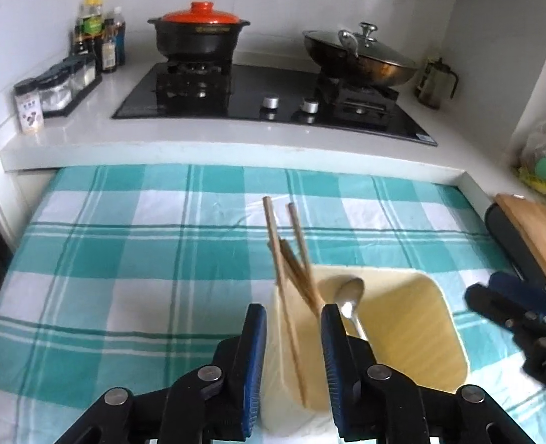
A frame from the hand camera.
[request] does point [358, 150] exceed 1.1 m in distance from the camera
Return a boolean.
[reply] false
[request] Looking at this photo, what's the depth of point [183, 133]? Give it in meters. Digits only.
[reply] 0.536
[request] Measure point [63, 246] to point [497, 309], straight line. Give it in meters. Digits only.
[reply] 0.501
